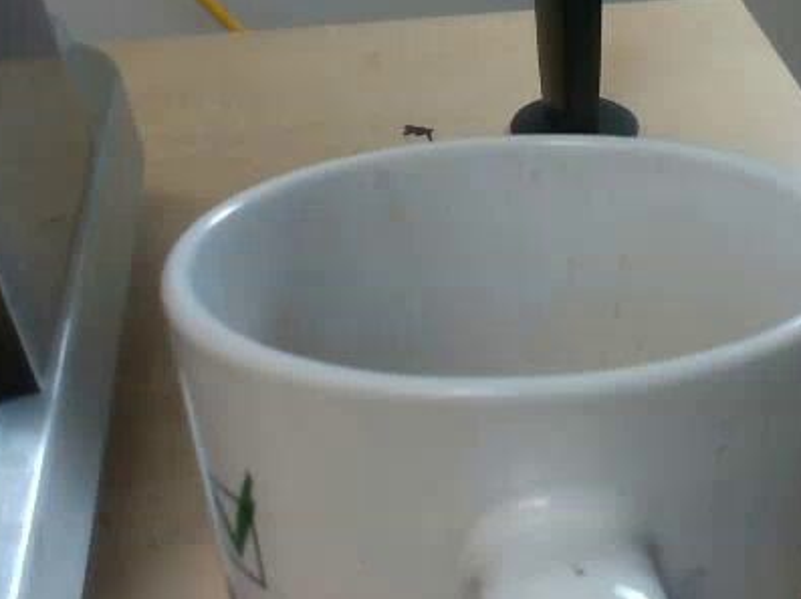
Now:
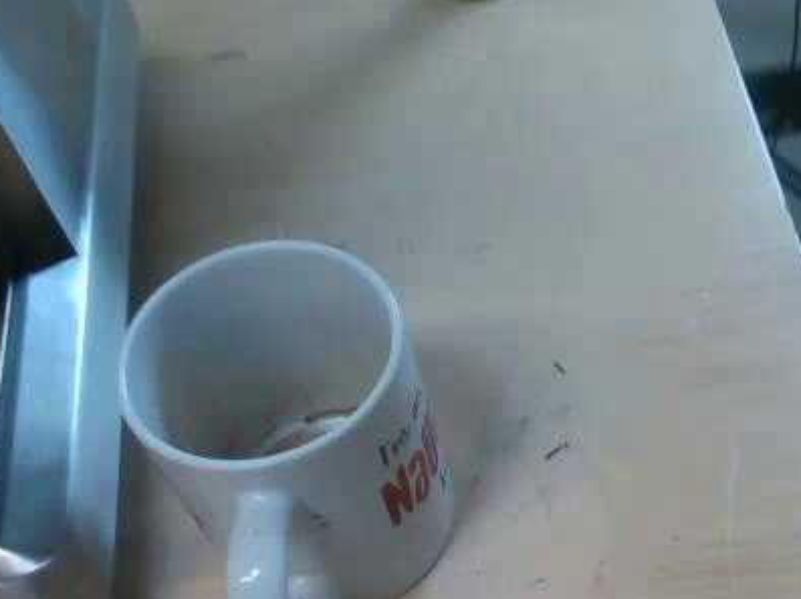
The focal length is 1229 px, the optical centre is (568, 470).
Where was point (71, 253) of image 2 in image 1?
[30, 387]
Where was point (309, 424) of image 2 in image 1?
out of view
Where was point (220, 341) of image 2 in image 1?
hidden
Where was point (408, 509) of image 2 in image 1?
out of view
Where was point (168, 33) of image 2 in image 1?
[180, 174]
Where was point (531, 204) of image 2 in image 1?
hidden
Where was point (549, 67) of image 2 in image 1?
hidden
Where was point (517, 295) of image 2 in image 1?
hidden
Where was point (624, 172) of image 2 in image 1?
hidden
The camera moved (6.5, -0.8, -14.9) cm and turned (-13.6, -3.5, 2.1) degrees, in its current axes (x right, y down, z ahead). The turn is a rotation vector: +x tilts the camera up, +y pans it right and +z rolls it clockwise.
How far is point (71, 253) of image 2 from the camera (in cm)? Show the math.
Same point in image 1: (30, 387)
Lens distortion: small
Without the rotation = (30, 387) rotated by (13.6, 3.5, -2.1) degrees = (88, 109)
Shift in y = 109 - 253 = -144 px
Pixels from centre = 109 - 470 = -361 px
Depth = (focal length · move down - pixels from centre · move ahead) / shift = (1229 · (-0.8) - (-361) · (-14.9)) / (-144) = (-983.2 - 5378.9) / (-144) = -6362.1 / (-144) = 44.2 cm
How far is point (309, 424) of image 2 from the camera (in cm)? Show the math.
Same point in image 1: out of view, so can't triangulate
Estimated depth ≈ 42.9 cm
